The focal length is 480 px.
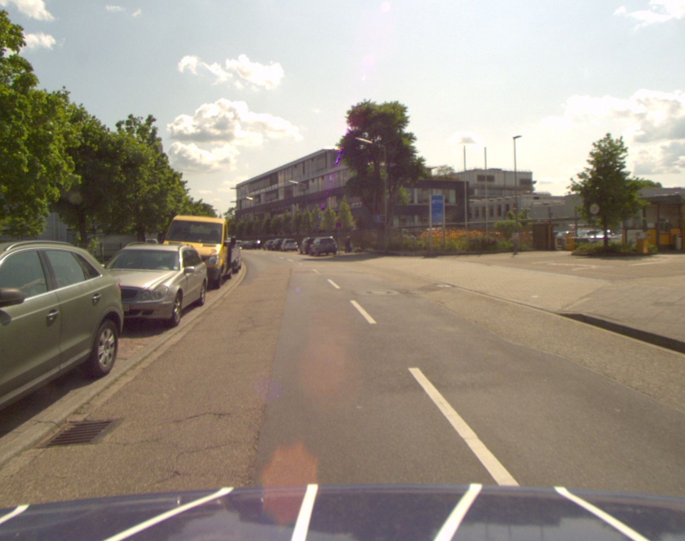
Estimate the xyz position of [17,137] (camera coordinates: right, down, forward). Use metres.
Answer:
(-8.40, -3.43, 11.75)

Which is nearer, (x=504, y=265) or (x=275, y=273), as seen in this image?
(x=275, y=273)

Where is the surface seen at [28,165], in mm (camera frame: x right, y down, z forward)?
(-7756, -2576, 11295)

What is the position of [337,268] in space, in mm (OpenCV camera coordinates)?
(-373, -150, 24846)

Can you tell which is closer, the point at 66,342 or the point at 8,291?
the point at 8,291

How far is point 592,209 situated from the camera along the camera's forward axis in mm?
28782

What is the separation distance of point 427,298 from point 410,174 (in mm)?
30074

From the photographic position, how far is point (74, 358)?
4.80m

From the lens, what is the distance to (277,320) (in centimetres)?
1000

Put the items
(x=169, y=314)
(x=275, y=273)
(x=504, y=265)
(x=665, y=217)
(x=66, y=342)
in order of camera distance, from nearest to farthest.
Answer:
(x=66, y=342) → (x=169, y=314) → (x=275, y=273) → (x=504, y=265) → (x=665, y=217)

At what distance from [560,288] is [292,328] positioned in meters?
8.65

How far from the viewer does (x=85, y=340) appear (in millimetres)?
4977

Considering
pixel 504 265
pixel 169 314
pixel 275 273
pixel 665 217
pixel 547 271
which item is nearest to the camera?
pixel 169 314

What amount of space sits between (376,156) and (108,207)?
80.6ft

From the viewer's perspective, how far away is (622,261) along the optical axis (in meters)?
24.3

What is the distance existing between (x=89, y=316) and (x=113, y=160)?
17164 millimetres

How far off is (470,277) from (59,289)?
49.9 ft

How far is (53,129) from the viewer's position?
45.0 ft

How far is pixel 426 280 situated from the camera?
18230 millimetres

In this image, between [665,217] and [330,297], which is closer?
[330,297]

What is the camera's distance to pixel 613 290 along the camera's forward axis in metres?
13.2

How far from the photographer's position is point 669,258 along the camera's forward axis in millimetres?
25399

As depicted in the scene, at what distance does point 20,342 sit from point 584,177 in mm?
30753
